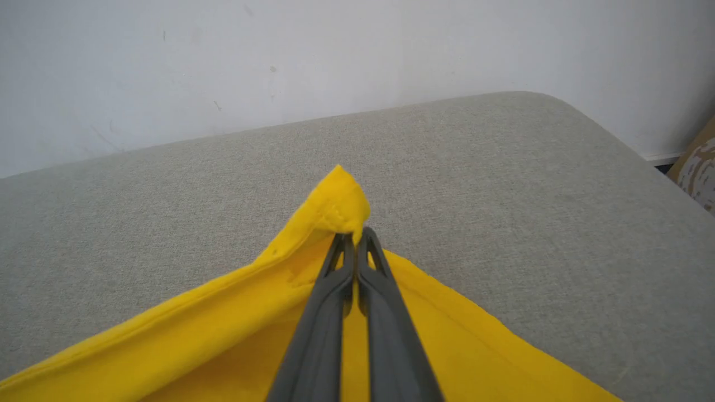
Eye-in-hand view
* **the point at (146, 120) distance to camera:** 53.5 cm
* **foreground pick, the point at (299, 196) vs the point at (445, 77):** the point at (299, 196)
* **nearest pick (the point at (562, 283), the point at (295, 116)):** the point at (562, 283)
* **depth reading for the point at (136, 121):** 53.6 cm
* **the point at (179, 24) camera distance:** 42.2 cm
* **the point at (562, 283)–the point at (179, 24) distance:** 58.6 cm
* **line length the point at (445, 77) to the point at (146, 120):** 58.6 cm
